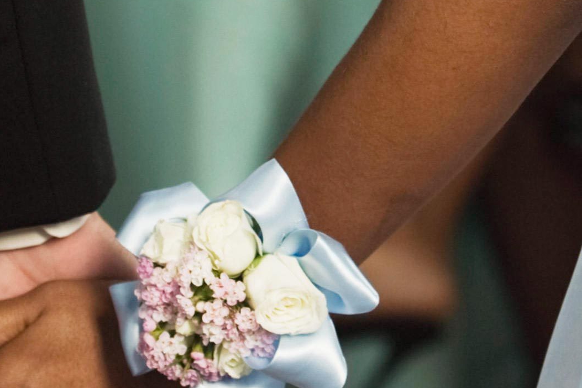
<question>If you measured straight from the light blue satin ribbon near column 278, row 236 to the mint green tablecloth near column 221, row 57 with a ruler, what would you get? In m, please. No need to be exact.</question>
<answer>Estimated: 0.9m.</answer>
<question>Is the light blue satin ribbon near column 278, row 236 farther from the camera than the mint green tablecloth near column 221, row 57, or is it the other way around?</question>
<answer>The mint green tablecloth, it's more distant.</answer>
